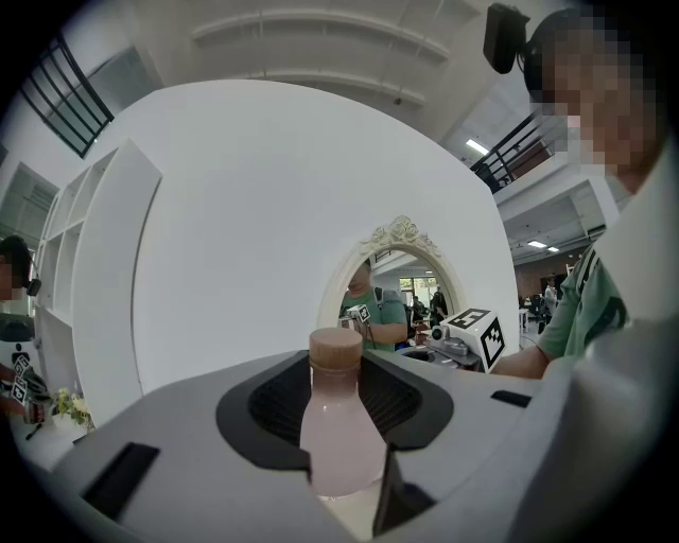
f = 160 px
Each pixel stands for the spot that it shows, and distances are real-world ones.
Prompt: So how far is the spot at <358, 251> from the spot at <230, 160>? Reply in plain English.
Response: Estimated: 602 millimetres.

Prompt: Is it the case that the spot at <386, 145> lies farther from the camera than the spot at <191, 311>? Write 1 for yes and 0 for no.
Response: 1

Prompt: At what distance from the camera does the spot at <358, 251> appear? Reply in plain English.
Response: That's 452 millimetres.

Prompt: Give the depth of the spot at <230, 160> relative to the camera. Reply in plain English.
Response: Its depth is about 475 millimetres.

Prompt: The spot at <257, 234> and the spot at <483, 270>: how much farther off is the second one? Reply in plain English.
Response: By about 145 millimetres.

Prompt: distance from the spot at <386, 145> to the spot at <257, 234>? Reply in plain English.
Response: Best guess: 688 millimetres.

Prompt: Let me know the depth of the spot at <237, 305>. Reply in plain English.
Response: Estimated at 407 millimetres.

Prompt: Based on this photo, what's the distance between the spot at <237, 305> and the spot at <191, 311>? Reply in plain English.
Response: approx 161 millimetres

